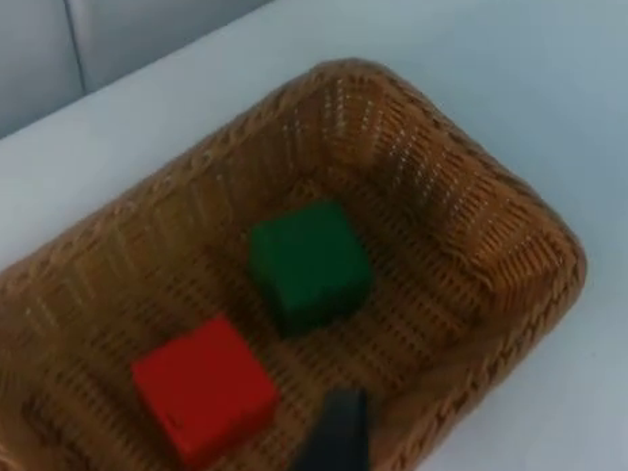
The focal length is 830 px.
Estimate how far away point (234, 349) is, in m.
0.386
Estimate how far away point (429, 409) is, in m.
0.384
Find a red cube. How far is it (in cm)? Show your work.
Pixel: (205, 389)
Opposite edges: (175, 338), (240, 444)
Span in the image = √((240 − 175)² + (444 − 338)²) = 124 px
True span ≈ 6.1 cm
Distance from the camera = focal length × true span ÷ span in the image = 830 × 6.1 ÷ 124 = 40.8 cm
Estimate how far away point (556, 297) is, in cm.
42.7
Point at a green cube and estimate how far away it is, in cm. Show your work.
Pixel: (309, 264)
Opposite edges: (287, 212), (331, 320)
Span in the image = √((331 − 287)² + (320 − 212)²) = 117 px
True span ≈ 6.3 cm
Distance from the camera = focal length × true span ÷ span in the image = 830 × 6.3 ÷ 117 = 44.7 cm
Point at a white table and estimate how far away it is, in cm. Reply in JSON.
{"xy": [617, 37], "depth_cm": 61.8}
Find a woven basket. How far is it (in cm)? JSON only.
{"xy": [509, 229], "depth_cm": 46.2}
